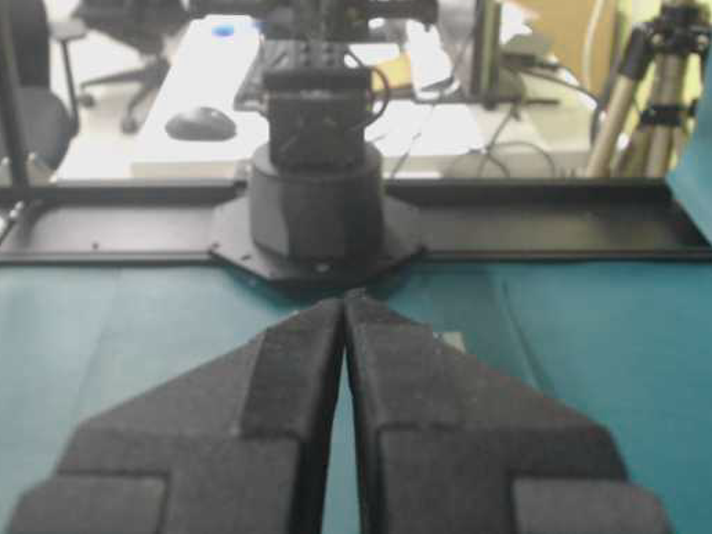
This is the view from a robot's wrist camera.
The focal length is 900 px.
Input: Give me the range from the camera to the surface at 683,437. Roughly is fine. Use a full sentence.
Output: From the lens, the surface at 683,437 is about 24 in away.
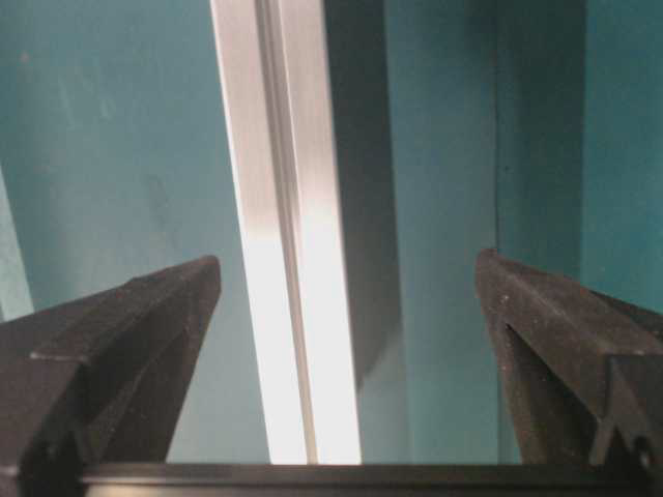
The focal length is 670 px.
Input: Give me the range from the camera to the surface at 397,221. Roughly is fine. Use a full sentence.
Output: From the lens, the surface at 397,221 is about 10 in away.
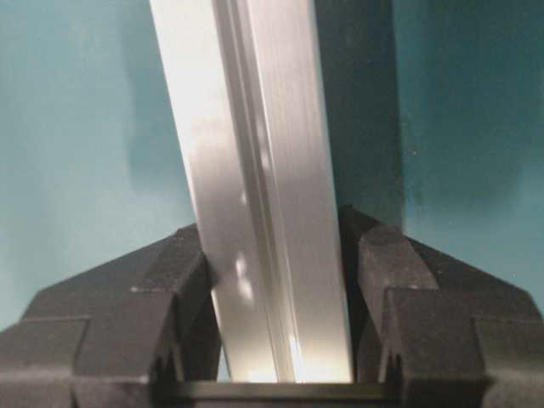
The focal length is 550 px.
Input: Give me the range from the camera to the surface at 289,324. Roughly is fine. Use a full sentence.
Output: From the lens, the surface at 289,324 is about 5 in away.
